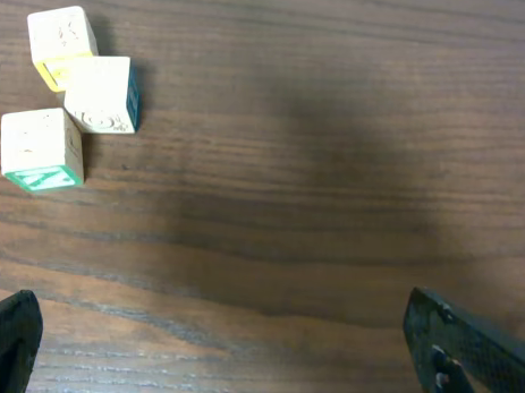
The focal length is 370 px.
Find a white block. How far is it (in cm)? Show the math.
Location: (101, 93)
Edges: (102, 57), (102, 133)
Apparent span = 133 − 57 = 76 px
Actual span ≈ 3.9 cm
Depth = focal length × actual span / apparent span = 370 × 3.9 / 76 = 19.0 cm
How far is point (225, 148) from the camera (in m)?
0.21
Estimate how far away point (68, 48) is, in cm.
18.9
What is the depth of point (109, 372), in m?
0.17
